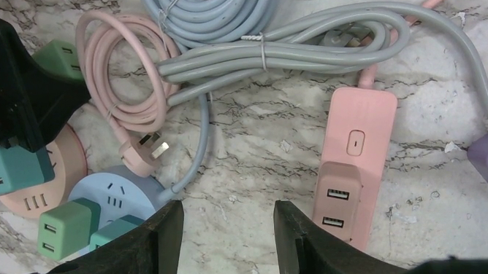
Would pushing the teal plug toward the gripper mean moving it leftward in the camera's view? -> no
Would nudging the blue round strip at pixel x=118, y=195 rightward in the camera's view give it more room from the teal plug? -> yes
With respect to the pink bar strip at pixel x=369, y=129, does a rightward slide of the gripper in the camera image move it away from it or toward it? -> toward it
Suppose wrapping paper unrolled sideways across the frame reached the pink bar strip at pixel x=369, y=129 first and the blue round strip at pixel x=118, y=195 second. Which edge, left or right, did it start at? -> right
